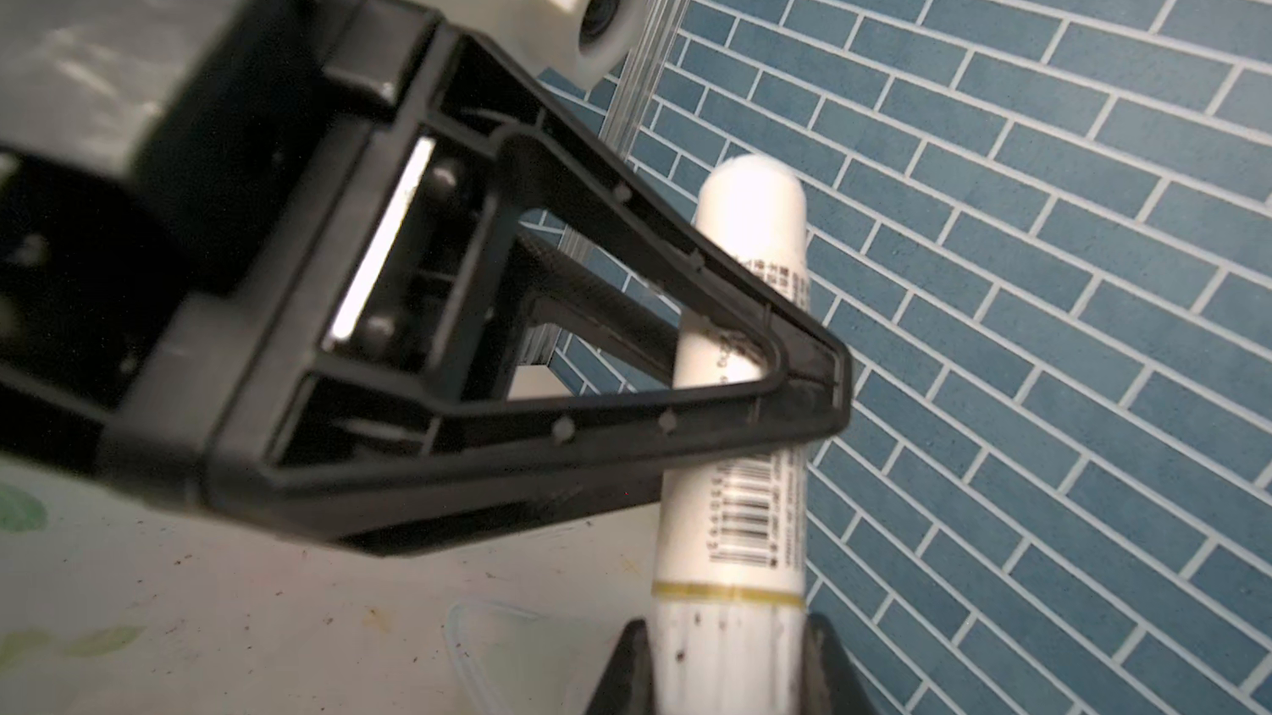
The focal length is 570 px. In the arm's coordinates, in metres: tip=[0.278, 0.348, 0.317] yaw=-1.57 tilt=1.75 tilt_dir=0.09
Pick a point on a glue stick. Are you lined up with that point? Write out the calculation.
Glue stick: at (749, 508)
Going straight down, the gripper lands at: (712, 647)
Gap right in the picture ≈ -0.005 m (as if seen from straight overhead; perspective puts the point's pixel right of the landing spot)
Gap up in the picture ≈ 0.000 m
Picture right, in the arm's axes = (cos(yaw), sin(yaw)) = (cos(-1.57), sin(-1.57)) = (0.001, -1.000)
Picture up, in the arm's axes = (-sin(yaw), cos(yaw)) = (1.000, 0.001)
Move = gap right · picture right + gap up · picture up = -0.005 · (0.001, -1.000) + 0.000 · (1.000, 0.001) = (0.000, 0.005) m
Goal = tip + move = (0.278, 0.348) + (0.000, 0.005) = (0.278, 0.353) m
Length of the move = √(0.000² + 0.005²) = 0.005 m
Lined up (within 0.02 m)? 0.005 < 0.02, so yes
